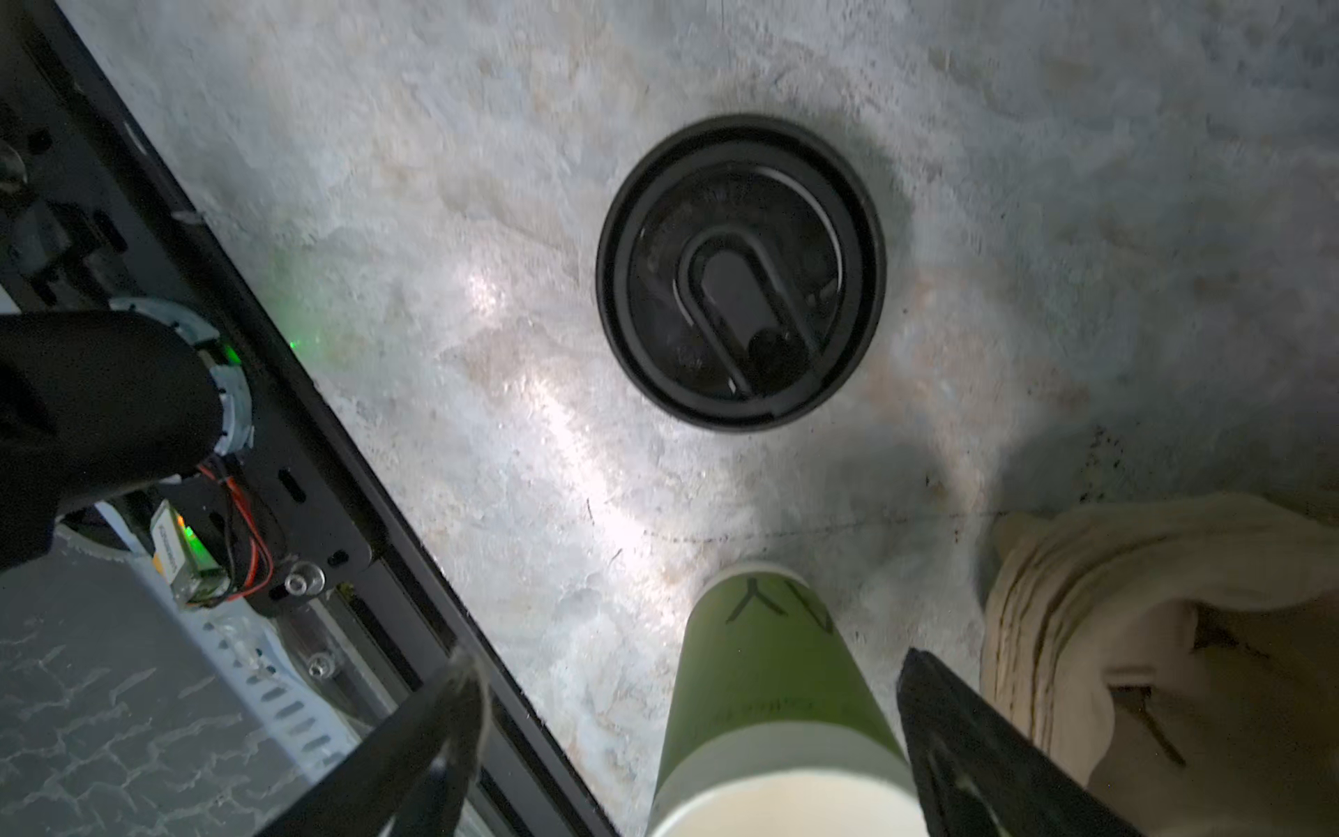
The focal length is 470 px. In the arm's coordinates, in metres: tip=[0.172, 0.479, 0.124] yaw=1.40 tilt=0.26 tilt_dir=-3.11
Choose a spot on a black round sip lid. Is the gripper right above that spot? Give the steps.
Black round sip lid: at (741, 242)
Spot straight below the gripper: (697, 475)
Offset right in the picture ≈ 0.015 m
Offset up in the picture ≈ 0.086 m
Picture right, in the arm's axes = (cos(yaw), sin(yaw)) = (cos(1.40), sin(1.40)) = (0.170, 0.985)
Picture up, in the arm's axes = (-sin(yaw), cos(yaw)) = (-0.985, 0.170)
Move = offset right × picture right + offset up × picture up = 0.015 × (0.170, 0.985) + 0.086 × (-0.985, 0.170) = (-0.082, 0.029) m
New position = tip + move = (0.172, 0.479) + (-0.082, 0.029) = (0.090, 0.508) m
Distance to move = √((-0.082)² + 0.029²) = 0.087 m
Lined up (within 0.02 m)? 0.087 ≥ 0.02, so no
